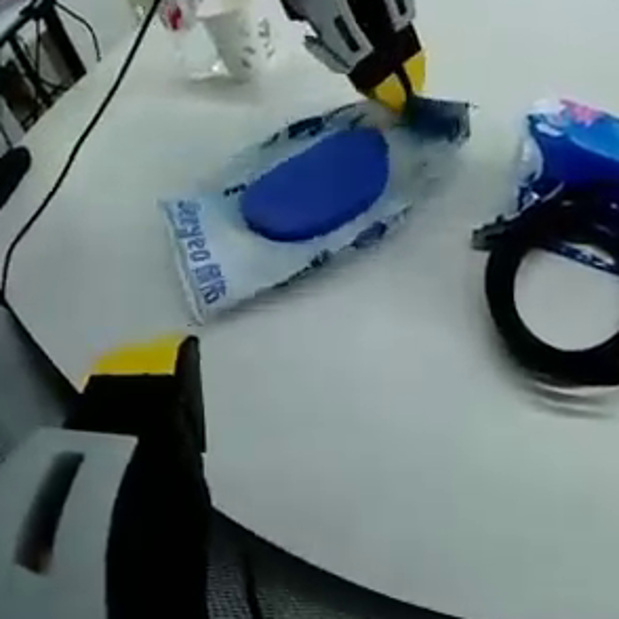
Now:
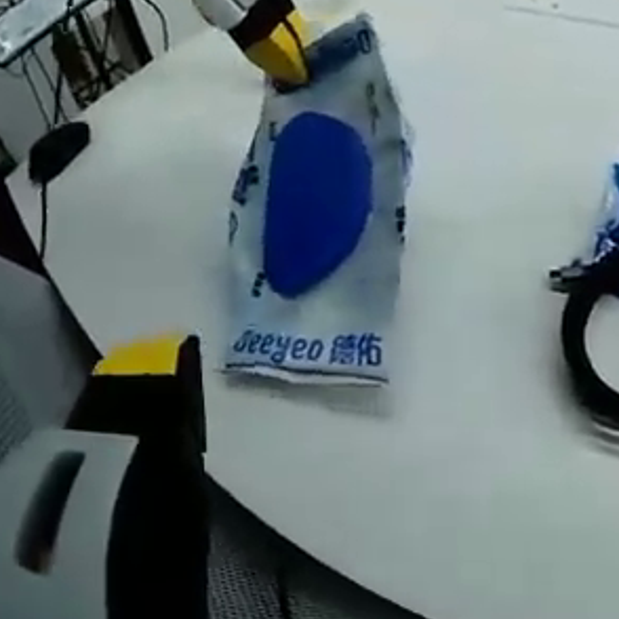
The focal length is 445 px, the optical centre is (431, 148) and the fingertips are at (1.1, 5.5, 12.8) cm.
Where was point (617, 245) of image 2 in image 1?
[541, 196]
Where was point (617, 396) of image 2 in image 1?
[554, 352]
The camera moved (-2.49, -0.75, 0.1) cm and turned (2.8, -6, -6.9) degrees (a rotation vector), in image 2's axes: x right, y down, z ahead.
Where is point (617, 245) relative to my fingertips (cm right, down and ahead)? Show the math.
Match in image 1: (541, 196)
Lens distortion: too large to triangulate
Depth ≈ 24.4 cm
Right of the camera ≈ 11.1 cm
Down from the camera ≈ 5.8 cm
From the fingertips = (right, down, depth) - fingertips = (11.1, 5.8, 24.4) - (1.1, 5.5, 12.8) = (10.0, 0.3, 11.6) cm
Is that point where the fingertips would close? no
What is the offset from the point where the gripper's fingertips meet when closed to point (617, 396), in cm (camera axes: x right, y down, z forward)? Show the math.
Match in image 1: (554, 352)
Lens distortion: too large to triangulate
Depth ≈ 17.6 cm
Right of the camera ≈ 8.9 cm
Down from the camera ≈ 12.0 cm
From the fingertips = (right, down, depth) - fingertips = (8.9, 12.0, 17.6) - (1.1, 5.5, 12.8) = (7.8, 6.5, 4.8) cm
Is that point where the fingertips would close? no
